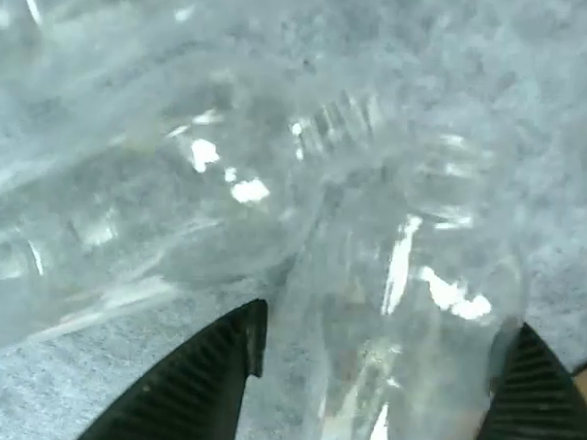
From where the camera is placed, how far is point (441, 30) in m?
0.092

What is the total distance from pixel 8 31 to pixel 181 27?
1.57 inches

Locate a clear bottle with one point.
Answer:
(405, 260)

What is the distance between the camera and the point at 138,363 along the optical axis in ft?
0.524

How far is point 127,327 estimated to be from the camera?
5.95 inches

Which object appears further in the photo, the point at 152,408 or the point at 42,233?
the point at 42,233

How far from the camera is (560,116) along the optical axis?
0.097 meters

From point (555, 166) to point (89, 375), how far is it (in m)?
0.161

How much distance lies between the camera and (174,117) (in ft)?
0.358

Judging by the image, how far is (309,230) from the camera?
11.3 cm

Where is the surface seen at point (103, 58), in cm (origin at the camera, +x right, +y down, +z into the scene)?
(-4.2, -3.6, 10.5)

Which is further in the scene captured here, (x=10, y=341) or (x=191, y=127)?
(x=10, y=341)

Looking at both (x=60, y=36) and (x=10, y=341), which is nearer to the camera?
(x=60, y=36)

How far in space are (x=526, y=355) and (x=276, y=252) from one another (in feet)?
0.207

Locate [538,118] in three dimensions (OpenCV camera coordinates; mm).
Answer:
(52, -21, 98)

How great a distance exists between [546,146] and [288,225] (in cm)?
6.0

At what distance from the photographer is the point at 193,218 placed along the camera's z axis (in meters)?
0.124

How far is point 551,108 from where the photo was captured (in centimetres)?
9.6
